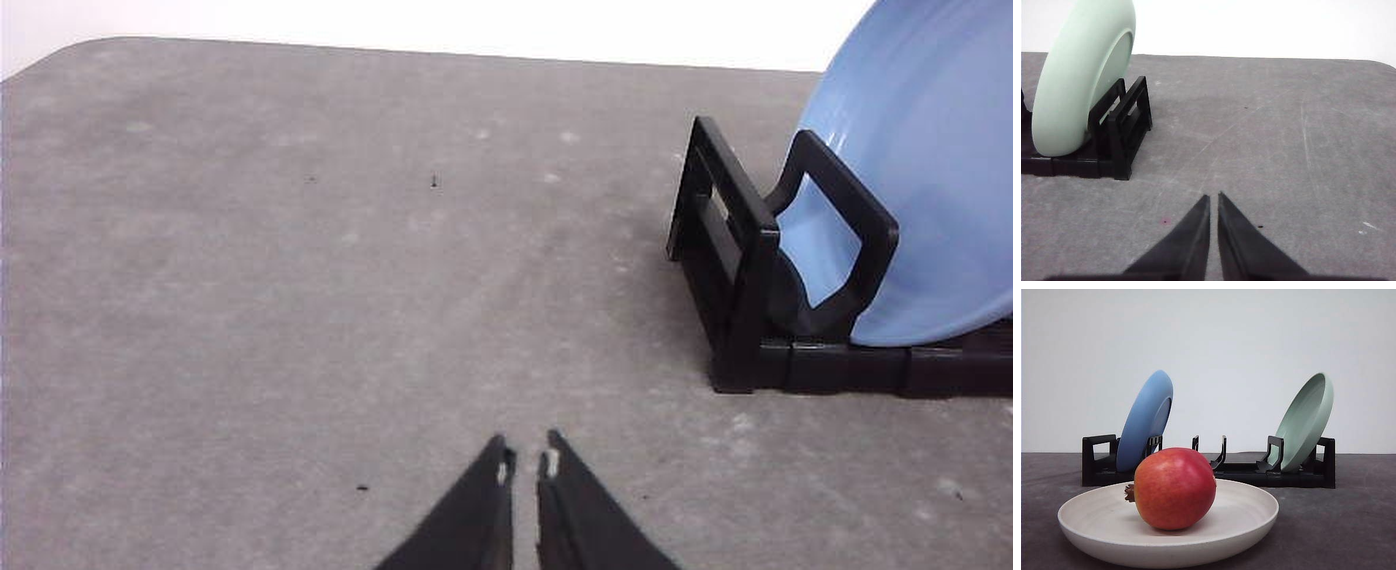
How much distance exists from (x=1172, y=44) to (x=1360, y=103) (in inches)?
18.02

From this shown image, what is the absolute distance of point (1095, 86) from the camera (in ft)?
0.785

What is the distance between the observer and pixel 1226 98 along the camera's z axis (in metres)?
0.485

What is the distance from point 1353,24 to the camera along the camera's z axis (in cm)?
63.4

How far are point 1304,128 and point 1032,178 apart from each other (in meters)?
0.360

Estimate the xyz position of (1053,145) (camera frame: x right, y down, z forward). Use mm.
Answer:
(-147, 6, 245)

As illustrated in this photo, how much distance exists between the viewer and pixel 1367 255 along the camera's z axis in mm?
227

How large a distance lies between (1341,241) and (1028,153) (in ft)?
1.175

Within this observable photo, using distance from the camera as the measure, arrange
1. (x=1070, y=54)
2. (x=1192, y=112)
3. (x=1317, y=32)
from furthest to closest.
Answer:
(x=1317, y=32) > (x=1192, y=112) > (x=1070, y=54)

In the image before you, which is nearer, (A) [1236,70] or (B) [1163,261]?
(B) [1163,261]

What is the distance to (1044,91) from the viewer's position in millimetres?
209

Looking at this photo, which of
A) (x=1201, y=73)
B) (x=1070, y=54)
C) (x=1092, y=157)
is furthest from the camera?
(x=1201, y=73)

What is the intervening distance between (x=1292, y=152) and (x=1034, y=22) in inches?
27.33

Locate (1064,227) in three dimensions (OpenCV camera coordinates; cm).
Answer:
(-13.6, 8.1, 24.4)

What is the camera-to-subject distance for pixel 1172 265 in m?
0.070

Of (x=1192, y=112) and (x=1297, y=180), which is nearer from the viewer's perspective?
(x=1297, y=180)

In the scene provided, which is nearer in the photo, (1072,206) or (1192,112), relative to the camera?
(1072,206)

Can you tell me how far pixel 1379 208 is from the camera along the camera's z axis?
0.890 ft

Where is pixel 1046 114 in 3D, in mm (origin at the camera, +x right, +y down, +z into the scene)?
(-137, -21, 218)

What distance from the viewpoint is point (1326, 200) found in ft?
0.915

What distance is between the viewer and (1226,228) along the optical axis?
9.2 centimetres

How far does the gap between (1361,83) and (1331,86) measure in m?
0.072

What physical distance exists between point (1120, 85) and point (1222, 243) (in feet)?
0.891
